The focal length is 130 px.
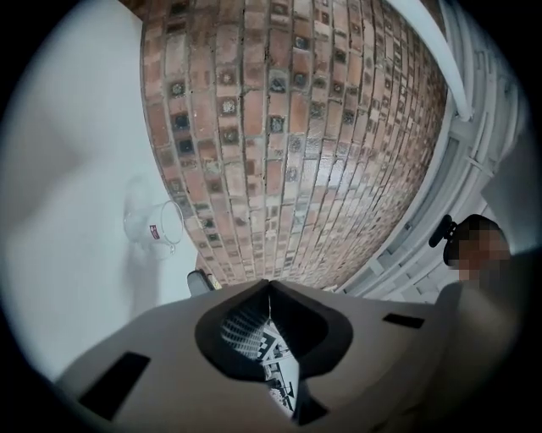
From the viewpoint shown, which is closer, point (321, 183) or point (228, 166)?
point (228, 166)

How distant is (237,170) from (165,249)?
0.346 meters

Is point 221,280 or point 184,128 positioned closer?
point 184,128

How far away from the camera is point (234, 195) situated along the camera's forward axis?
45.4cm

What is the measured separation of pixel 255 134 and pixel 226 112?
0.333 ft

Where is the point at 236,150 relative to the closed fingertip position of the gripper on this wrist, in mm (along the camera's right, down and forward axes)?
(-104, -245, 251)

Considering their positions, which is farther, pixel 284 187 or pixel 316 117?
pixel 284 187

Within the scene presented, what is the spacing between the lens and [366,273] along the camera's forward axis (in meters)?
2.092

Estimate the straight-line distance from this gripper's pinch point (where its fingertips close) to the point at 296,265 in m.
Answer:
0.909

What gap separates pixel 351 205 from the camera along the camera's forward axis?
645 mm

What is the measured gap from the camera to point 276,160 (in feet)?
1.340

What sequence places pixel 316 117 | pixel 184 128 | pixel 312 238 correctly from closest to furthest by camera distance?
pixel 184 128
pixel 316 117
pixel 312 238

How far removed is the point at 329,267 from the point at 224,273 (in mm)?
998

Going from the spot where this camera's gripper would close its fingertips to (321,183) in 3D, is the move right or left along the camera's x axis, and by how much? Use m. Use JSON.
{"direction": "right", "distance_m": 0.214}

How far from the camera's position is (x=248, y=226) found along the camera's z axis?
56.3 cm

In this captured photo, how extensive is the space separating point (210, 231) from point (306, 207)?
44.1 centimetres

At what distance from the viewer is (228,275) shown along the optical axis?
804 mm

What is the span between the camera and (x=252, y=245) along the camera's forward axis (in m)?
0.655

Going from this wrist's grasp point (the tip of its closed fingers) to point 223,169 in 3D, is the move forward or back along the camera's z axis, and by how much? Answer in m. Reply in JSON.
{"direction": "forward", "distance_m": 0.278}

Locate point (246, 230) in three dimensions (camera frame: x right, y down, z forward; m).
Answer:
(-0.098, 0.075, 0.577)

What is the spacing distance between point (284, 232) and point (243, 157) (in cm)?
41.2

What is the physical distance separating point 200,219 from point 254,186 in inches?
10.12

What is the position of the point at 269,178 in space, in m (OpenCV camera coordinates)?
(0.005, -0.125, 0.447)

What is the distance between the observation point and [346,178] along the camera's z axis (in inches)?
20.49

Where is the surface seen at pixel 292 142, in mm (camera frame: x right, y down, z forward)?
(79, -233, 382)

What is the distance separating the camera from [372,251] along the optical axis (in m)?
1.294

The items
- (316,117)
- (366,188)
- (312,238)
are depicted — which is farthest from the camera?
(312,238)
